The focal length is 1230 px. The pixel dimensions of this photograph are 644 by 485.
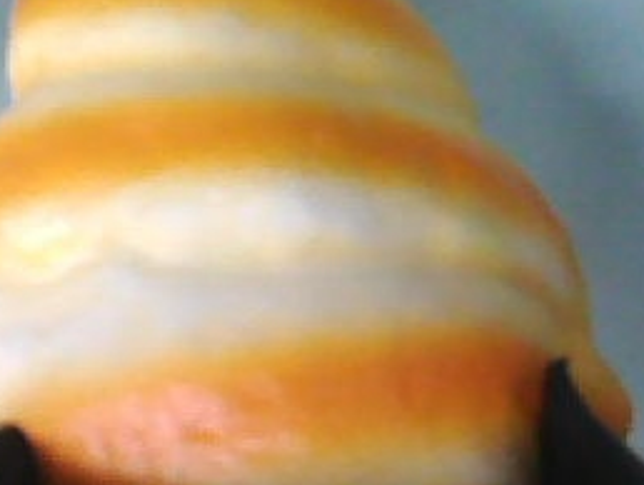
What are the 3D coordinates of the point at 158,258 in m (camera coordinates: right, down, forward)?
(-0.014, 0.001, 0.103)

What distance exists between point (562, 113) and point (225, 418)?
0.357ft

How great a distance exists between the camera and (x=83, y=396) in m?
0.100

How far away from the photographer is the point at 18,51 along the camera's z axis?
0.392 ft

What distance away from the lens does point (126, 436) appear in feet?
0.325

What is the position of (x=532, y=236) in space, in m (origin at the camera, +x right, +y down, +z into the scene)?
(0.020, -0.001, 0.120)

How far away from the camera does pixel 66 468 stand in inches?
3.99

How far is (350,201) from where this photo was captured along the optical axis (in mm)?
105

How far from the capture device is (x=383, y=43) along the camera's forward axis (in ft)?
0.393

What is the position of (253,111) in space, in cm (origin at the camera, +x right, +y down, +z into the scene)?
(-0.6, -1.1, 10.7)

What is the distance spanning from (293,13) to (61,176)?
0.026 m

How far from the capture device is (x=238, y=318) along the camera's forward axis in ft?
0.329

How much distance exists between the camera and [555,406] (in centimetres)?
11.4

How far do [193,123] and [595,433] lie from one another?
0.144 ft

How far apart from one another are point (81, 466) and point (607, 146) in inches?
4.44

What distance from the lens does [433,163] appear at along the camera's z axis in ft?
0.369
